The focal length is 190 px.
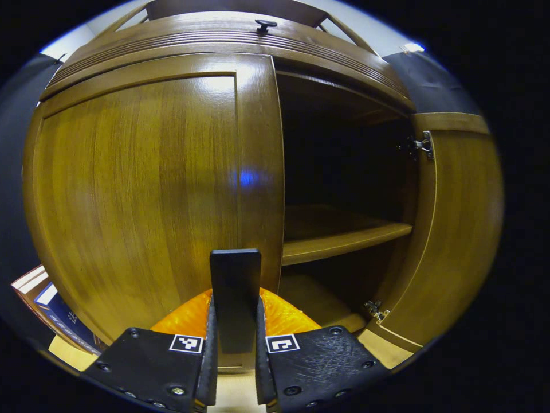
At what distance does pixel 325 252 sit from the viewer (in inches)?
7.34

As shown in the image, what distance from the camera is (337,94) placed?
0.180 metres

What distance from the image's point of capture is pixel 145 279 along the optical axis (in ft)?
0.431

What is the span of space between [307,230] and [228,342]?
0.186 metres

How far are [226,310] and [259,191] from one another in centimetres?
10.4

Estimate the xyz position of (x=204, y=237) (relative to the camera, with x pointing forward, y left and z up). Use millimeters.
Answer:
(140, 57, -29)

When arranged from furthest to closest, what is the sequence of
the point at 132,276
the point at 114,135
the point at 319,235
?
the point at 319,235 → the point at 132,276 → the point at 114,135

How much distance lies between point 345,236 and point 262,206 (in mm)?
141

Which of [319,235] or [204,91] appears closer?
[204,91]

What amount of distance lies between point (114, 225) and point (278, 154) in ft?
0.508

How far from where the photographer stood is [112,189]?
105 mm

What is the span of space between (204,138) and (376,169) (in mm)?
325

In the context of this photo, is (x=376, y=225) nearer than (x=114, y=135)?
No

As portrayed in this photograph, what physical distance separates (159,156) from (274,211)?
10.3cm

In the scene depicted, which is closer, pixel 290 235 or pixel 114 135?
pixel 114 135

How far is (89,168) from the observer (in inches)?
3.59

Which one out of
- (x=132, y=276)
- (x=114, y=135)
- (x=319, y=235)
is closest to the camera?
(x=114, y=135)

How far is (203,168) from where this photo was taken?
0.416 ft

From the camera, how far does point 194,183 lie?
128 millimetres

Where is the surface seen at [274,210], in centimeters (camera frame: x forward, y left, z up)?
(14.5, 0.1, -0.3)

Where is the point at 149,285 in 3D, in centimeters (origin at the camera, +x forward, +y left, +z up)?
(13.4, 12.0, -9.1)

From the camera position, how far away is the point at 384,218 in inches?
11.87

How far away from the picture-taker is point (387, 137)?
27.3 cm
